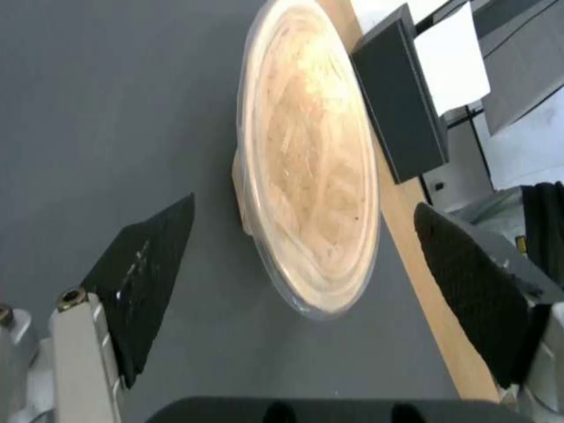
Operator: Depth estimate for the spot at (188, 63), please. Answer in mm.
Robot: The depth is 219 millimetres.
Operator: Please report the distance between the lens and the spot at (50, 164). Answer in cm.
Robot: Close to 14 centimetres.
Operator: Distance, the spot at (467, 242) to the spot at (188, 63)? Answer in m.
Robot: approx 0.21 metres
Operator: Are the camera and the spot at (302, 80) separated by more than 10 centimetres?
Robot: Yep.
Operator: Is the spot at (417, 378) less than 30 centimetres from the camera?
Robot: Nope.
